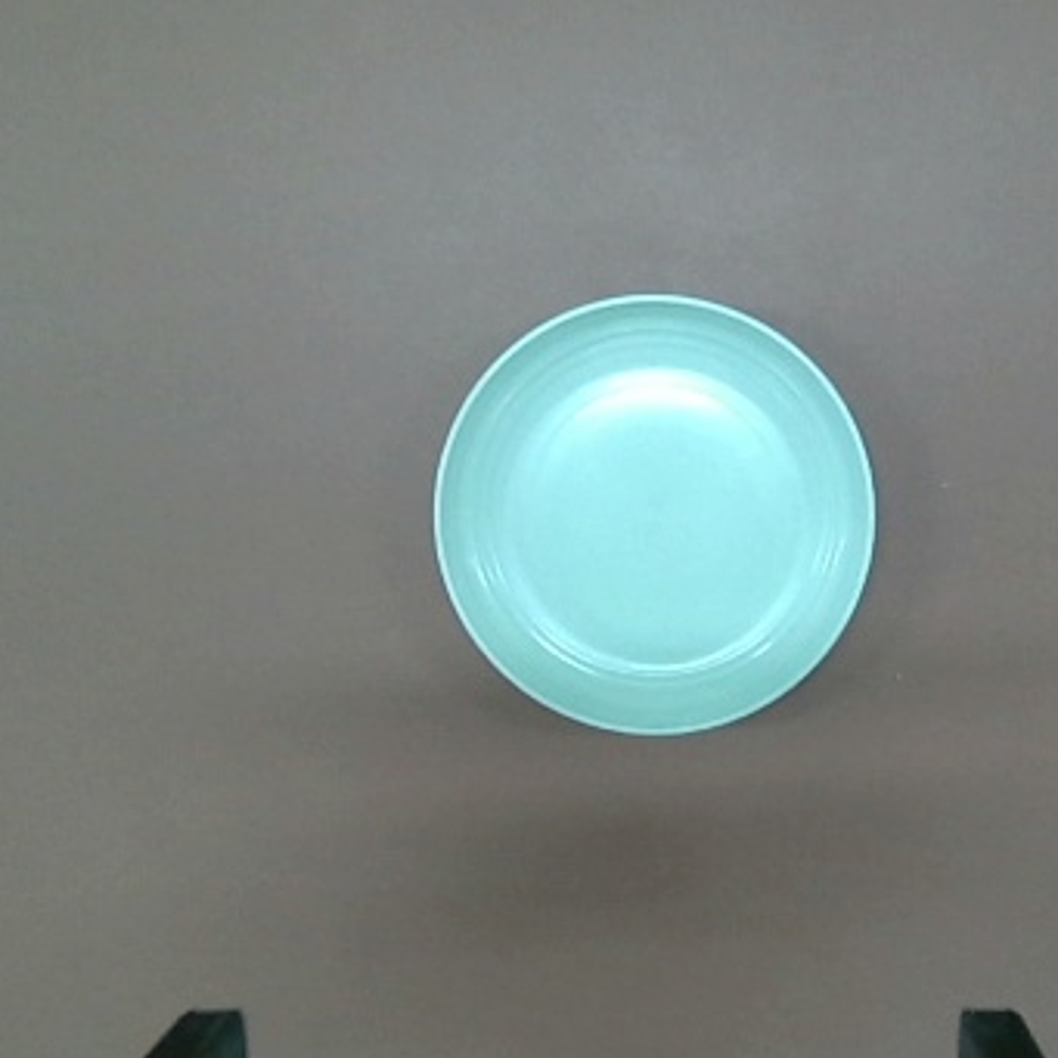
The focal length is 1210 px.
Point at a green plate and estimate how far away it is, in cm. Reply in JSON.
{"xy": [653, 510], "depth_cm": 55.7}
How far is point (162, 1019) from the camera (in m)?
0.596
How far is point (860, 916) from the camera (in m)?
0.590
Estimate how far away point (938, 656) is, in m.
0.572
